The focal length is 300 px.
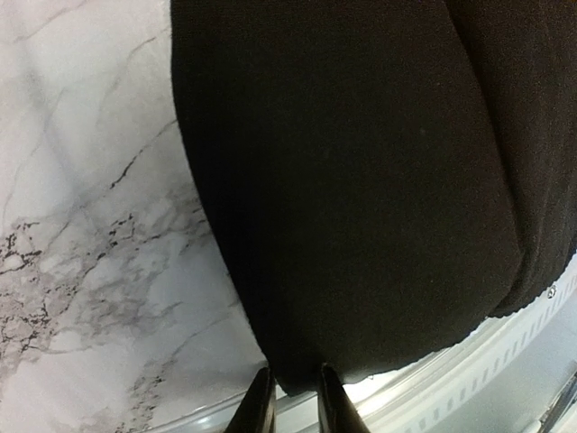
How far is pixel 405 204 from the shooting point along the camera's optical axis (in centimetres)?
8.1

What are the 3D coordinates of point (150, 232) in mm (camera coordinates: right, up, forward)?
(-35, -2, 69)

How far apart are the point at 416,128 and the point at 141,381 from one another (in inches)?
4.44

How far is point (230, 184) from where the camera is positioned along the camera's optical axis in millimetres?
70

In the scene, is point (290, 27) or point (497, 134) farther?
point (497, 134)

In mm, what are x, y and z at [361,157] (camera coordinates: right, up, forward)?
(17, 16, 74)

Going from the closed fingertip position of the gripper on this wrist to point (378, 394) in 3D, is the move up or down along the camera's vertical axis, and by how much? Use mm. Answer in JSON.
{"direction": "down", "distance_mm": 26}

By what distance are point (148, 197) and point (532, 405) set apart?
19.16 inches

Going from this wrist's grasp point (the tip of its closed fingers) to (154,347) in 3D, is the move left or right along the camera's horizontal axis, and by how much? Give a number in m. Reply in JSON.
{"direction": "left", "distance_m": 0.042}

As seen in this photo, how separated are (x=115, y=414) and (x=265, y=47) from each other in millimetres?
124

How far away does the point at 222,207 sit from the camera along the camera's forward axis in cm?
7.2

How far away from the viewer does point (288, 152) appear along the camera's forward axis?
70mm

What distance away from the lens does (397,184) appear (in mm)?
79

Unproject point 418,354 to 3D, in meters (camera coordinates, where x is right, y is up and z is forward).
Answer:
(0.050, -0.053, 0.108)

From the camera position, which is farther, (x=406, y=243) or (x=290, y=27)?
(x=406, y=243)

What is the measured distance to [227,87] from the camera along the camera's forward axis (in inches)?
2.47

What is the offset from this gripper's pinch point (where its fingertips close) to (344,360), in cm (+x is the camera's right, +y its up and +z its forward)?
(1.6, 0.6, 0.3)

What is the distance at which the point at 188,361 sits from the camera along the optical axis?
84mm

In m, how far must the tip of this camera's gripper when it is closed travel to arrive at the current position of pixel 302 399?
0.021

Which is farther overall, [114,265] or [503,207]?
[503,207]

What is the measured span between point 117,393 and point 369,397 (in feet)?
0.340

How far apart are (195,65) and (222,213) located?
0.036 m

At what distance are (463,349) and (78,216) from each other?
17.4 cm

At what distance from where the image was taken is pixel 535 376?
0.221m

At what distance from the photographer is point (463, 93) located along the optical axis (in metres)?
0.077
